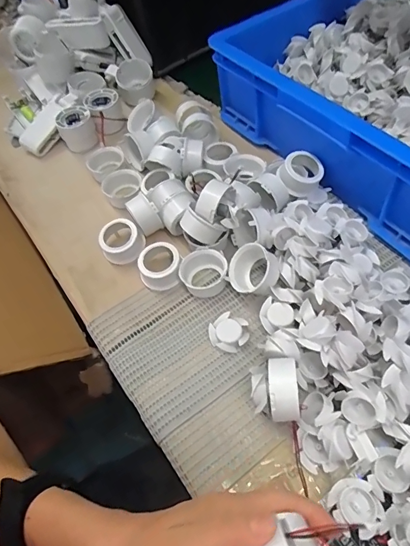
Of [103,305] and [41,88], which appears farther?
[41,88]

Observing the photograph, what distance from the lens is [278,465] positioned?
34.0 cm

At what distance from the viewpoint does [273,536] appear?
21.9 cm

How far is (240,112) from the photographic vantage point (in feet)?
1.860

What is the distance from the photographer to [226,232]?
45.0cm

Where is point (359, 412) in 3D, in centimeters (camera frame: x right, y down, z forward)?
(13.1, 11.8, 33.1)

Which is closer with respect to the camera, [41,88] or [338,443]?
[338,443]

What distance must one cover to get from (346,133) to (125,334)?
0.308 meters

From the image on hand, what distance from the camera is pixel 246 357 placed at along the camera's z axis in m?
0.397

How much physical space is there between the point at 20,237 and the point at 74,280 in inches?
24.39

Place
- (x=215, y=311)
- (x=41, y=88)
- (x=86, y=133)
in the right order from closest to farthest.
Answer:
(x=215, y=311), (x=86, y=133), (x=41, y=88)

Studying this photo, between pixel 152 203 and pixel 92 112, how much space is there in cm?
22.9

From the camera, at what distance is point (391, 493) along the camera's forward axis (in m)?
0.310

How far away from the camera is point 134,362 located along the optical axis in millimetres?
401

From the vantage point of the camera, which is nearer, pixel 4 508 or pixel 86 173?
pixel 4 508

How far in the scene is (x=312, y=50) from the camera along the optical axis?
0.556 meters

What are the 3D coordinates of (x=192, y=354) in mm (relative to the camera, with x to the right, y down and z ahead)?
(-13, 84, 404)

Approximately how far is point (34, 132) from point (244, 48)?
337mm

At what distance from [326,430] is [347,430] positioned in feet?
0.062

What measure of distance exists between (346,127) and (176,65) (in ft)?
1.445

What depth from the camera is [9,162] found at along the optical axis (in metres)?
0.606

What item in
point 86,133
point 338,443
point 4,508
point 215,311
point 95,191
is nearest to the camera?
point 4,508

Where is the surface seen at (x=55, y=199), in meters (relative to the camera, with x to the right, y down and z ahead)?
(-0.212, -0.105, 0.555)
